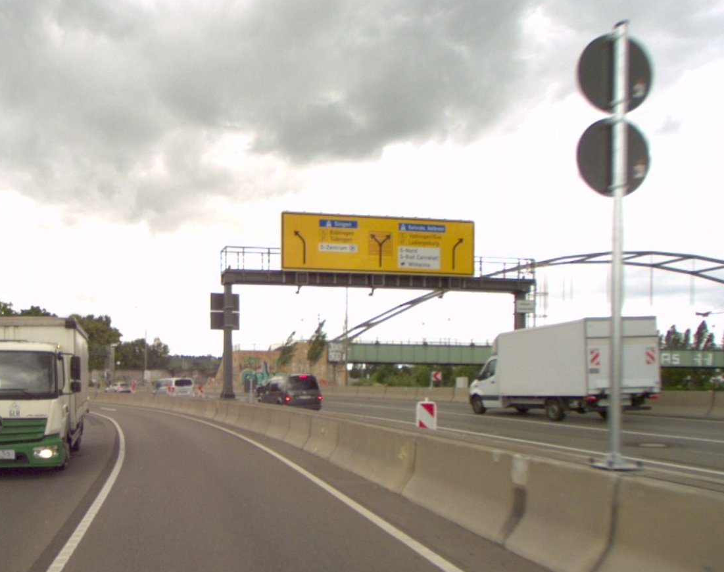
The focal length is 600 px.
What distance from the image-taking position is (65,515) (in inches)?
268

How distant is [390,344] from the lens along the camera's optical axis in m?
71.1

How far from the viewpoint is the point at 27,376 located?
1033cm

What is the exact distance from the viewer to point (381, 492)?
8.32m

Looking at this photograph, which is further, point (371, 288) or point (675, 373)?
point (371, 288)

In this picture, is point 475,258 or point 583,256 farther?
point 583,256

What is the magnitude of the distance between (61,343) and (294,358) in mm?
55144

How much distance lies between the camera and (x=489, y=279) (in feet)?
100

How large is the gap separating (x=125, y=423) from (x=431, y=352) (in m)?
52.0

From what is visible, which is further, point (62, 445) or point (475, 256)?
point (475, 256)

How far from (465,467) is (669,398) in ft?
45.9

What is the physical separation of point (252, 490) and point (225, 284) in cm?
1781

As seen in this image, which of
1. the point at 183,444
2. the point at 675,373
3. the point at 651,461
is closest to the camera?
the point at 651,461

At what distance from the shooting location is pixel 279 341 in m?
65.2

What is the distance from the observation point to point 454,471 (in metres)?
6.86

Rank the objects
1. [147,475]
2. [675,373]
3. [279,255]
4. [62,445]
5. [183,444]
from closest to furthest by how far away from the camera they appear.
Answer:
[62,445] < [147,475] < [183,444] < [675,373] < [279,255]

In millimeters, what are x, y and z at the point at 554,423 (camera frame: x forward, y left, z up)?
(20205, -5406, -4253)

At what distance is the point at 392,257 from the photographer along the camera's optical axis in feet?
92.6

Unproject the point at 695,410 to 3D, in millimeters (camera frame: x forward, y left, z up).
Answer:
(21840, -9547, -4024)

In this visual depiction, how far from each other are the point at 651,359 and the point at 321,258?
12569 millimetres

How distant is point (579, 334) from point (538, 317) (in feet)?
38.8

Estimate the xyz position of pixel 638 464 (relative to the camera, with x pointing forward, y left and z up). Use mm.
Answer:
(11903, -4504, -3170)

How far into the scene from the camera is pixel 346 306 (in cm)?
4963
